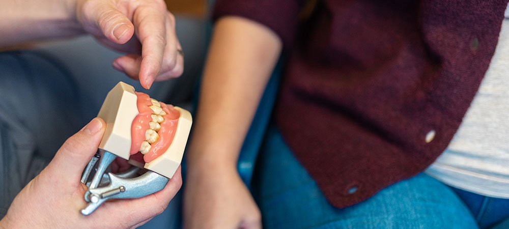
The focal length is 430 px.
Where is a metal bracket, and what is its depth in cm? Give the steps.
Location: (116, 183)
Endpoints: (83, 182), (167, 181)
Span in pixels = √((167 - 83)² + (182 - 181)²) = 84 px
True span ≈ 7.0 cm
Depth = focal length · true span / span in pixels = 430 · 7.0 / 84 = 35.8 cm
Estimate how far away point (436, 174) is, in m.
0.495
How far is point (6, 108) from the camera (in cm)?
44.9
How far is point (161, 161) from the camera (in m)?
0.362
